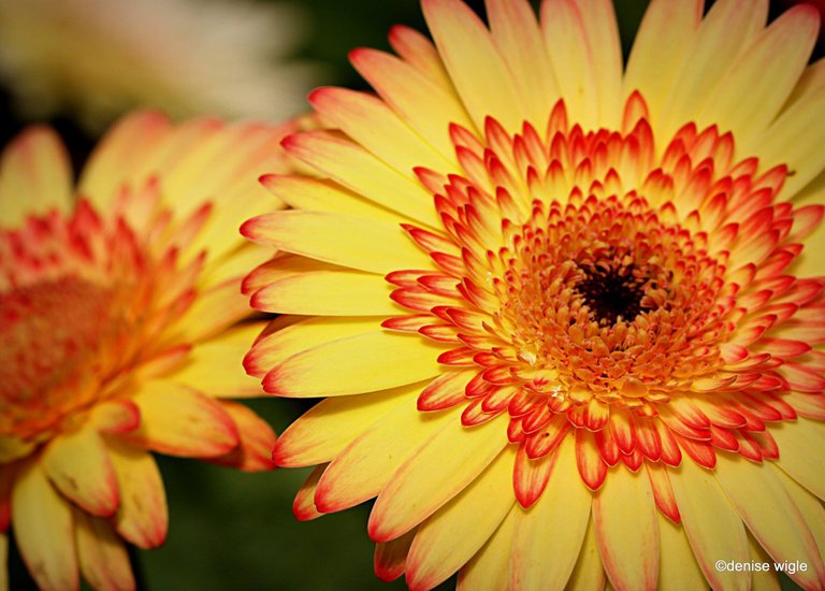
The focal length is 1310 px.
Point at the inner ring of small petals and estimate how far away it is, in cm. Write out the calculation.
Location: (607, 292)
Edges: (502, 262), (712, 316)
Apparent size = sqrt((712 - 502)^2 + (316 - 262)^2) = 217 px
True size ≈ 2.9 cm
Depth = focal length * true size / apparent size = 1310 * 2.9 / 217 = 17.5 cm
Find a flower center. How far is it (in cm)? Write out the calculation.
Location: (611, 291)
Edges: (582, 265), (638, 314)
Apparent size = sqrt((638 - 582)^2 + (314 - 265)^2) = 74 px
True size ≈ 1.0 cm
Depth = focal length * true size / apparent size = 1310 * 1.0 / 74 = 17.7 cm
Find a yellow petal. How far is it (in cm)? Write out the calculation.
Location: (339, 241)
Edges: (245, 224), (430, 260)
Apparent size = sqrt((430 - 245)^2 + (260 - 224)^2) = 188 px
True size ≈ 2.4 cm
Depth = focal length * true size / apparent size = 1310 * 2.4 / 188 = 16.7 cm
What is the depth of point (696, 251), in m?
0.177
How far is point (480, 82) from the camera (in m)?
0.176
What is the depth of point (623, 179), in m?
0.180
